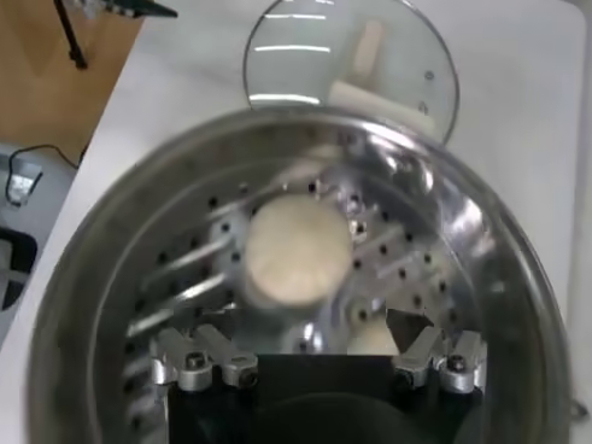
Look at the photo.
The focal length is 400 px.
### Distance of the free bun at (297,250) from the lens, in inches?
10.1 in.

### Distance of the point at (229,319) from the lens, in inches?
11.0 in.

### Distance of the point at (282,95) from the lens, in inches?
19.4 in.

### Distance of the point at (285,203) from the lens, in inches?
10.7 in.

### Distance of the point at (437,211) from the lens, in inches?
11.8 in.

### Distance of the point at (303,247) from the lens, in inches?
10.1 in.

